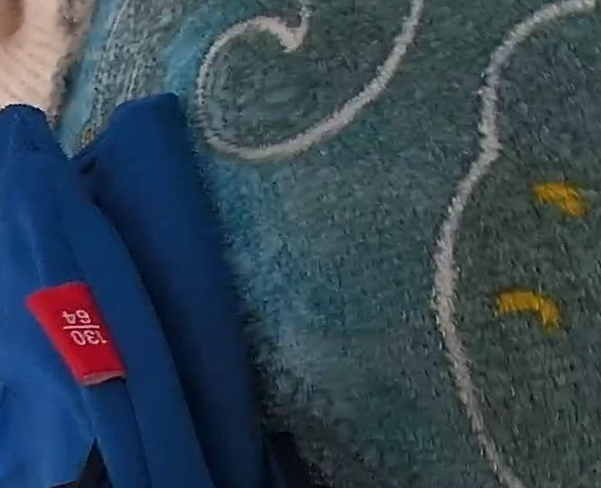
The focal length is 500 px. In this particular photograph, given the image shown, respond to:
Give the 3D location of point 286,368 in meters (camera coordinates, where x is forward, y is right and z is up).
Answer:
(0.111, -0.003, -0.028)

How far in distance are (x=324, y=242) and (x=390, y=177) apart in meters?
0.020

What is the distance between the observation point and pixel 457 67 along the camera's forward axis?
83mm

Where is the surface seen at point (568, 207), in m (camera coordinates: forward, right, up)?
(0.071, 0.043, 0.007)

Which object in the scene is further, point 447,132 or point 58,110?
point 58,110

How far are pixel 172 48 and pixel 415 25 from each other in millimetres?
79

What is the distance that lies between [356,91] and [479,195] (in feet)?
0.108

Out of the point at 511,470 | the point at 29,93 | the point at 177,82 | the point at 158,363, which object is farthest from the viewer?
the point at 29,93

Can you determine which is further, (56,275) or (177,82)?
(177,82)

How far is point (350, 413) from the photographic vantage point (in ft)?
0.324

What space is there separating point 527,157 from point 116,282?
0.281ft

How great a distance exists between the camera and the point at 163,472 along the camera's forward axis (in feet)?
0.274

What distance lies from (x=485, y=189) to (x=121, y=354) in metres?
0.076

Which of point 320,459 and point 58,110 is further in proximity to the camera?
point 58,110

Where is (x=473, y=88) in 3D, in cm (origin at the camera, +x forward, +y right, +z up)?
(8.1, 3.1, 2.7)

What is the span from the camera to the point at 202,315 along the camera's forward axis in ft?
0.361

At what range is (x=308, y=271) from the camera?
0.107m

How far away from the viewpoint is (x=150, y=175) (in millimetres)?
122

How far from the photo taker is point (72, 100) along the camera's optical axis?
0.181 m

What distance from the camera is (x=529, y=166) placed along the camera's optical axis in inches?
2.97

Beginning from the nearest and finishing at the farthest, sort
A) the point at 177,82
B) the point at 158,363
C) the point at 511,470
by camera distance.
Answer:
the point at 511,470, the point at 158,363, the point at 177,82

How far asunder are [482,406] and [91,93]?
0.546ft

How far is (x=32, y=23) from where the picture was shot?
0.577 ft
